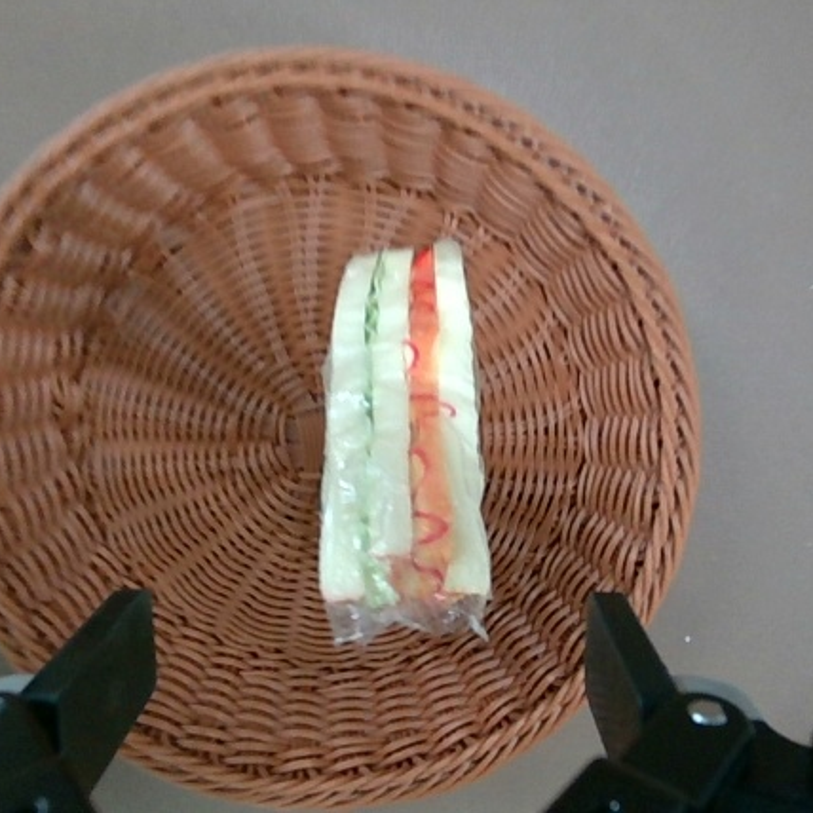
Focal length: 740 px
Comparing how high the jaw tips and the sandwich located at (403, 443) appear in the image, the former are lower.
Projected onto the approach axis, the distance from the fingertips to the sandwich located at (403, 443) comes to 9.2 centimetres.
